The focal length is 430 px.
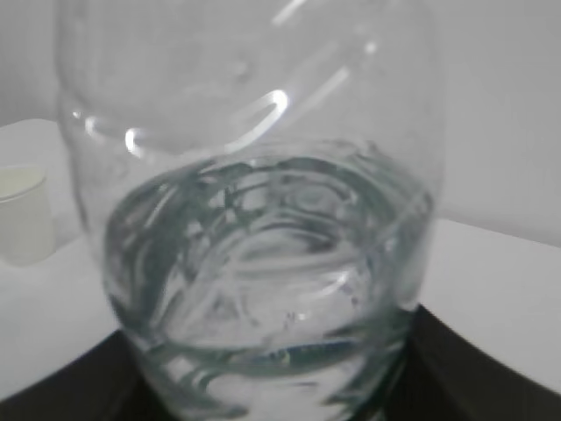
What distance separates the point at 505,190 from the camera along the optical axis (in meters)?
0.475

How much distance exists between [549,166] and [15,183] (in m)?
0.547

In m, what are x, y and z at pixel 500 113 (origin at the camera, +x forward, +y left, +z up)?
(0.441, -0.222, 0.082)

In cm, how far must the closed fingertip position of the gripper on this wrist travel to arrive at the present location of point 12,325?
35.8

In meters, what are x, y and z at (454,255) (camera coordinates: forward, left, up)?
(0.455, -0.181, -0.064)

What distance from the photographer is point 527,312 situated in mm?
378

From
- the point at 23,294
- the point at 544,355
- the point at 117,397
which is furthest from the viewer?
the point at 23,294

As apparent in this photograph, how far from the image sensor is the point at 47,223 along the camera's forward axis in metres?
0.451

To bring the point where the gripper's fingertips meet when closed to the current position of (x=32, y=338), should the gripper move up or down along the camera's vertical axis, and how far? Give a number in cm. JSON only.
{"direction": "down", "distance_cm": 9.5}

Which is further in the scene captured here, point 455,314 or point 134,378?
point 455,314

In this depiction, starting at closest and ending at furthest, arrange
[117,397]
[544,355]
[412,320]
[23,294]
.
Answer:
1. [117,397]
2. [412,320]
3. [544,355]
4. [23,294]

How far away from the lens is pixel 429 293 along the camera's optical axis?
1.322 feet

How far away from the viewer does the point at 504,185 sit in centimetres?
47.3

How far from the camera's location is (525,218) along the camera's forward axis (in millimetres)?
480

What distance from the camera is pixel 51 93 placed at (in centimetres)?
83.6

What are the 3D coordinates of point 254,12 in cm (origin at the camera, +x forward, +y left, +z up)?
(41.9, 2.7, 17.6)

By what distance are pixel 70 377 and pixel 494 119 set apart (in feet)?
1.526

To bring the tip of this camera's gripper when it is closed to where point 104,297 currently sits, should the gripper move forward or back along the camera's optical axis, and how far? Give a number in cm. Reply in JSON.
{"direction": "forward", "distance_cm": 28.5}

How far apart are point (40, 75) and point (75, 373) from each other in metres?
0.904

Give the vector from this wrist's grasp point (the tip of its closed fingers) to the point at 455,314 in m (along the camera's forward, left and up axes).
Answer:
(0.257, -0.152, -0.079)

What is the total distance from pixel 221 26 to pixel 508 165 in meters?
0.333

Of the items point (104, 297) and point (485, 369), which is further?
point (104, 297)

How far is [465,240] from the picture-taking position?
477mm

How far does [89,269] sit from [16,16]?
594 mm

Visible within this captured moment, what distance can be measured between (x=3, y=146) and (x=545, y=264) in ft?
2.779

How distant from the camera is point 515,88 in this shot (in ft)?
1.387

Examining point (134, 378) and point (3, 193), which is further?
point (3, 193)
